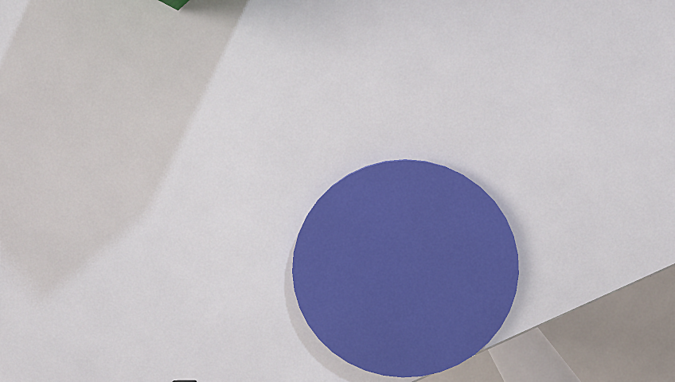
the coaster at (405, 268) distance from viewpoint: 20.7 centimetres
the coaster at (405, 268) ↔ the surface at (463, 218) distance: 3.0 centimetres
the surface at (614, 9) z-depth: 19.2 centimetres
the surface at (673, 272) vs the surface at (463, 218) depth delta: 77.7 centimetres
the surface at (22, 226)–the surface at (614, 9) distance: 24.9 centimetres
